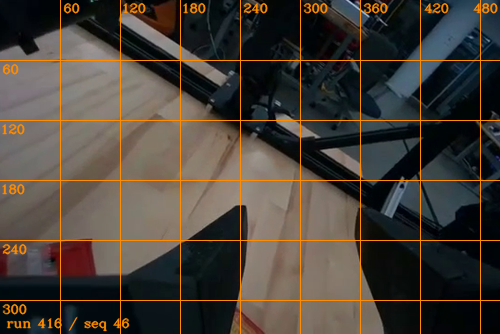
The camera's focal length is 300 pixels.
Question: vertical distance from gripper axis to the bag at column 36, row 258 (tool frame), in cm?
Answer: 10.8 centimeters down

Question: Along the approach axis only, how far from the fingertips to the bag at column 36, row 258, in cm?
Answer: about 12.3 centimeters

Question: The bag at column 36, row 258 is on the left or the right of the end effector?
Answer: left

